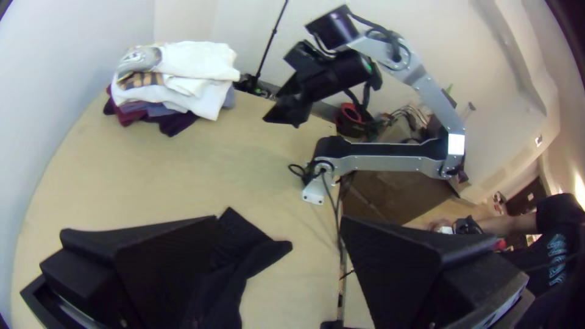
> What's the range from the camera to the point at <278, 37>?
1502 mm
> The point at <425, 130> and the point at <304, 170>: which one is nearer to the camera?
The point at <304, 170>
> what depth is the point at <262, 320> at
308 mm
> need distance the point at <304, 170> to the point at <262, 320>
349 mm
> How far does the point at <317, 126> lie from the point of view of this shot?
647 mm
